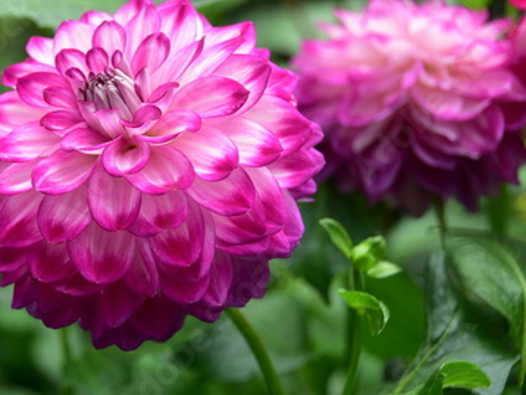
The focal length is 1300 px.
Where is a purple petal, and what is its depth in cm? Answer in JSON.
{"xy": [210, 97], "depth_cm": 39.5}
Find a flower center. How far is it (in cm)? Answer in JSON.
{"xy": [112, 93], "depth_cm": 40.2}
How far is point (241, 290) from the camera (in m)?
0.398
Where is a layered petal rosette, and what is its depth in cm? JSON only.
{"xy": [141, 171], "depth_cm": 38.7}
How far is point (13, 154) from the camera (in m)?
0.392
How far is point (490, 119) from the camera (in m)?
0.473
